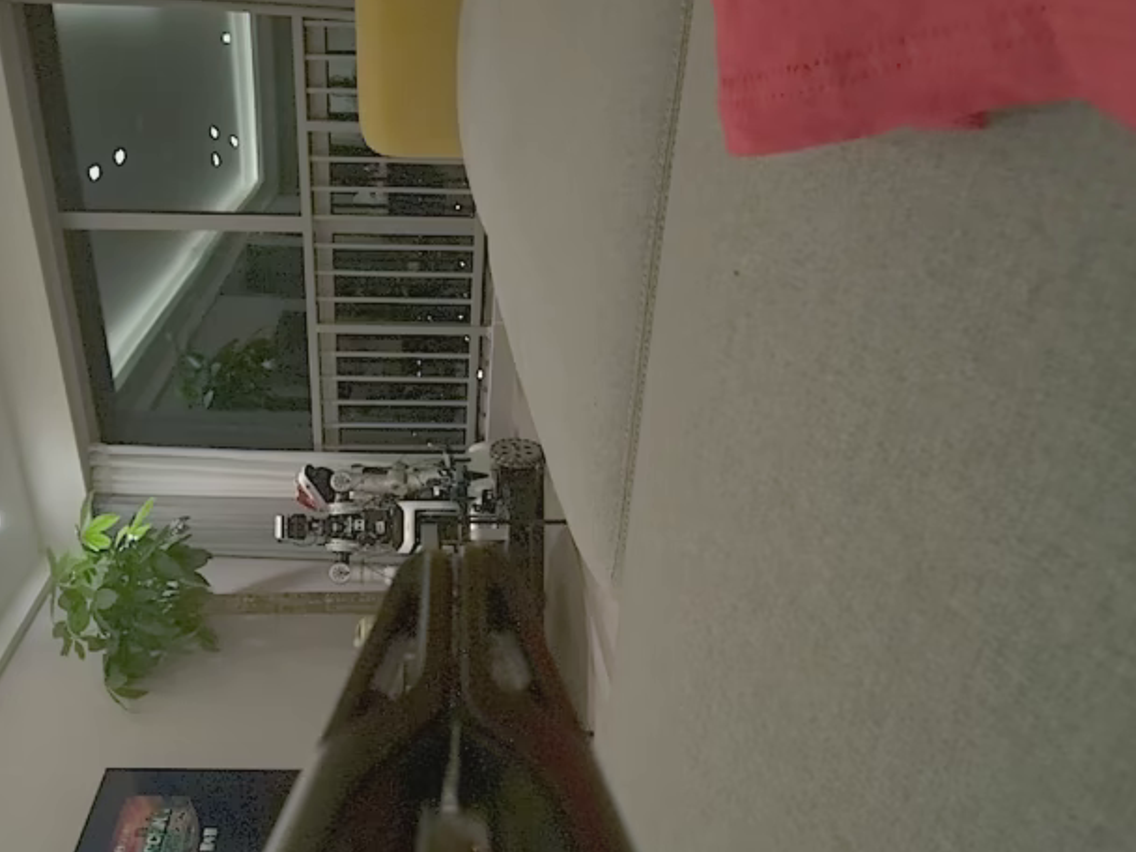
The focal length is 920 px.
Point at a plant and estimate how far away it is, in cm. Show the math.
Location: (129, 578)
Endpoints: (59, 644), (202, 551)
Size in pixels = √((202 - 59)² + (644 - 551)²) = 171 px
Physical size ≈ 72.9 cm
Distance from the camera = focal length · physical size / size in pixels = 920 · 72.9 / 171 = 392.2 cm
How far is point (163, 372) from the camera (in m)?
4.429
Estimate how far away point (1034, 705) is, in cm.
17.2
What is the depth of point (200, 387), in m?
4.473
